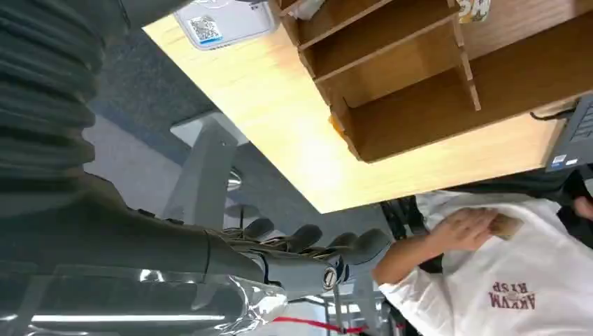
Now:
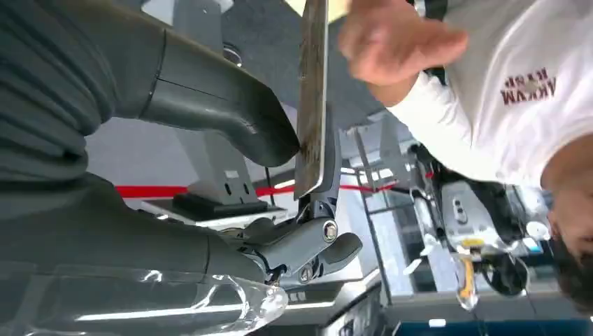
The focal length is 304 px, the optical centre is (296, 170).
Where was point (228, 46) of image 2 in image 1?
[233, 170]
